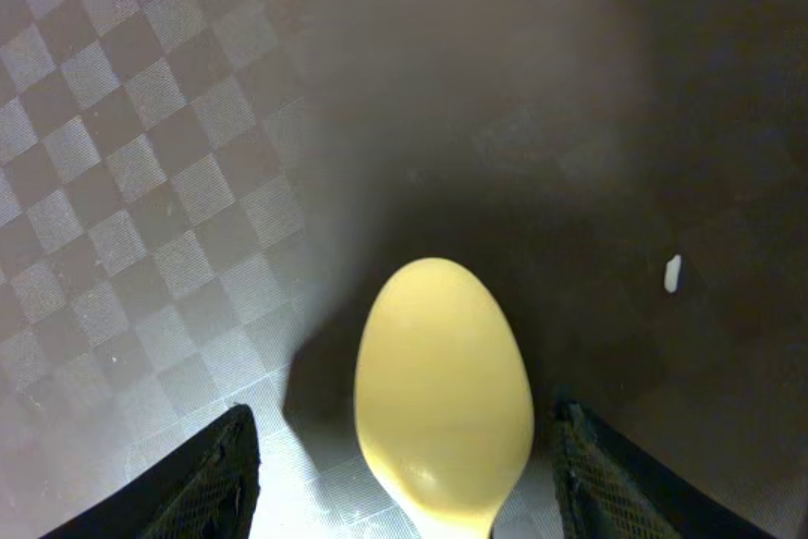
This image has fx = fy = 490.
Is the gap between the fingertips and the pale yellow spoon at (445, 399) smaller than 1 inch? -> yes
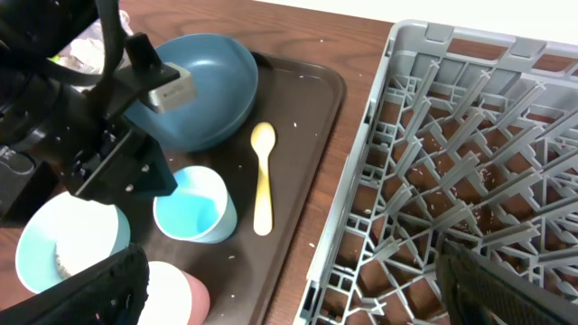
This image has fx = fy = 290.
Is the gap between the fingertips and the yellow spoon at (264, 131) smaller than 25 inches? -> yes
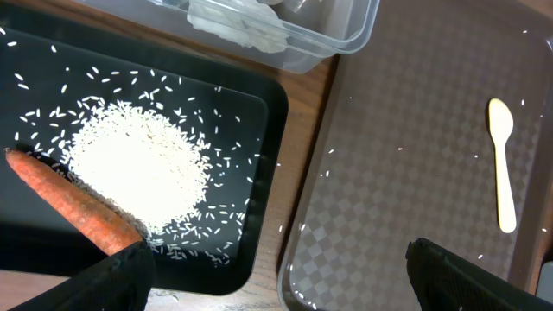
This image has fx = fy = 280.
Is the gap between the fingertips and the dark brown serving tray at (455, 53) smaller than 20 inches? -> yes
